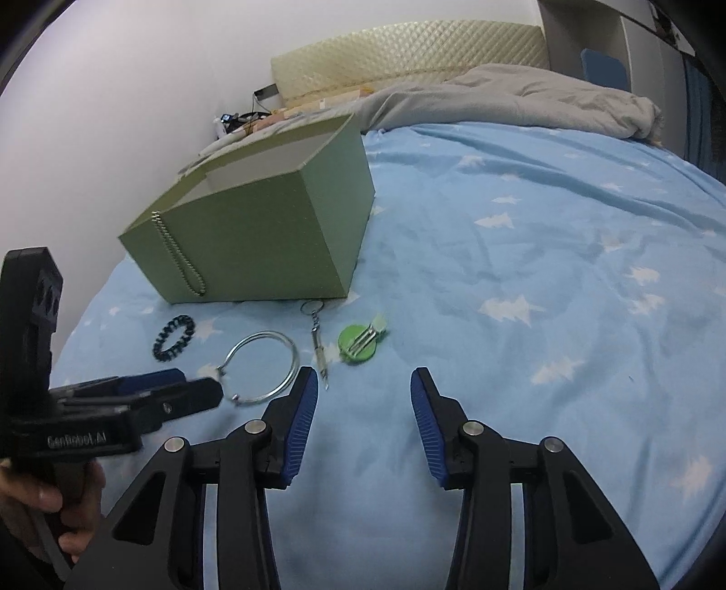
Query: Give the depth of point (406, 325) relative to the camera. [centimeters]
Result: 18 centimeters
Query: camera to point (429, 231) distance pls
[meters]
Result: 0.25 meters
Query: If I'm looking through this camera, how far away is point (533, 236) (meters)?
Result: 0.21 meters
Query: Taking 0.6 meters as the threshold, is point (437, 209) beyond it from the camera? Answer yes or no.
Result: no
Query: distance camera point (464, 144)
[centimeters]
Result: 42 centimeters
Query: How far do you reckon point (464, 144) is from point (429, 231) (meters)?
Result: 0.31 meters
